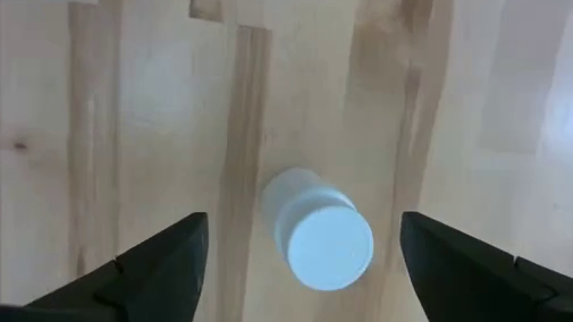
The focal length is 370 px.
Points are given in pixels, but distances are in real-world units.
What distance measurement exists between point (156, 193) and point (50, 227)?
0.057 metres

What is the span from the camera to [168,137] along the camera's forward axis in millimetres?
194

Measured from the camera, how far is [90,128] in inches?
7.32

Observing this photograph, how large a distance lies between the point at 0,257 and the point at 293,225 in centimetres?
16.1

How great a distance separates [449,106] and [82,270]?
228mm

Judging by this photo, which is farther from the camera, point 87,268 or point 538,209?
point 538,209

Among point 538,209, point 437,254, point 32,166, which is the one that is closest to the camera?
point 437,254

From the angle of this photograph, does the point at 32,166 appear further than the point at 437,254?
Yes

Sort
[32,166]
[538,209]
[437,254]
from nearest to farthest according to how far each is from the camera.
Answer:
[437,254] → [32,166] → [538,209]

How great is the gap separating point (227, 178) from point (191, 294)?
117mm

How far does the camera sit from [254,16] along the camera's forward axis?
0.192 meters

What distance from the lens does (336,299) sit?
0.227 meters

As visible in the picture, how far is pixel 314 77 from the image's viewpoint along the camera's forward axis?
202 mm

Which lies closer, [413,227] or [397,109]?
[413,227]

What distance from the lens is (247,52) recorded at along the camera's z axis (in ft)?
0.636

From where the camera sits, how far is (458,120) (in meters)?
0.222

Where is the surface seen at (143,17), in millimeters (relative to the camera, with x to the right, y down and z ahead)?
(-71, -71, 182)

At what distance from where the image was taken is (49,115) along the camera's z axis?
181 millimetres

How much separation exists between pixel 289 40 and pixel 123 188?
0.118m

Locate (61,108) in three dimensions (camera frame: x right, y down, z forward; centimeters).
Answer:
(-11.2, -2.6, 18.2)

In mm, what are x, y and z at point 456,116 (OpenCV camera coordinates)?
(101, -27, 221)

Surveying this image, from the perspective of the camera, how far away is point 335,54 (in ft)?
0.663

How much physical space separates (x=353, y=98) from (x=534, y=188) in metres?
0.139
